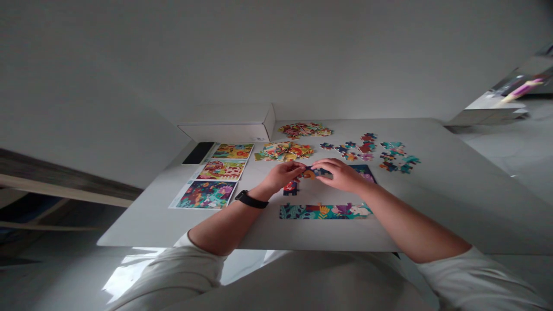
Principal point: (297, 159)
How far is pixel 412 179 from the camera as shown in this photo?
18.33 inches

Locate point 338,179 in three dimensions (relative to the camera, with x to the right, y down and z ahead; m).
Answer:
(0.103, 0.067, 0.342)

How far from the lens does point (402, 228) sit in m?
0.285

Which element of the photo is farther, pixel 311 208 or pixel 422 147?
pixel 422 147

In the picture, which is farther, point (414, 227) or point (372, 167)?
point (372, 167)

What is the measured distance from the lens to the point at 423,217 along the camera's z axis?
0.280m

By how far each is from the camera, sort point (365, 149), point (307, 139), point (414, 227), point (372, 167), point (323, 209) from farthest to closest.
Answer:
point (307, 139) → point (365, 149) → point (372, 167) → point (323, 209) → point (414, 227)

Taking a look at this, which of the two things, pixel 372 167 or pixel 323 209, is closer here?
pixel 323 209

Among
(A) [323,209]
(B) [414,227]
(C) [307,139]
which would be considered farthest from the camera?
(C) [307,139]

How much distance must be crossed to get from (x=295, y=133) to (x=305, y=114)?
193 millimetres

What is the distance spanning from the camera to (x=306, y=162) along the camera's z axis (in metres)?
0.535

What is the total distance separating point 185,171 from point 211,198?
0.207 m

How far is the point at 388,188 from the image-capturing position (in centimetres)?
44.7

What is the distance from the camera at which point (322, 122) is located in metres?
0.724

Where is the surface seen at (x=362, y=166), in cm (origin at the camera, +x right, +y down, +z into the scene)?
(24.2, 3.5, 50.2)

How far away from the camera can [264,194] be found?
1.134ft

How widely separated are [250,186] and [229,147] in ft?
0.935

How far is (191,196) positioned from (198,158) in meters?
0.218

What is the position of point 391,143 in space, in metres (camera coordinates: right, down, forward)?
(0.414, -0.096, 0.593)

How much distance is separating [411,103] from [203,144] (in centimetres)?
113.1

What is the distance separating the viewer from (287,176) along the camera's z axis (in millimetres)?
367

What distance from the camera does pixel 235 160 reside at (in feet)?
1.817

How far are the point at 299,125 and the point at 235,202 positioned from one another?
0.538 m
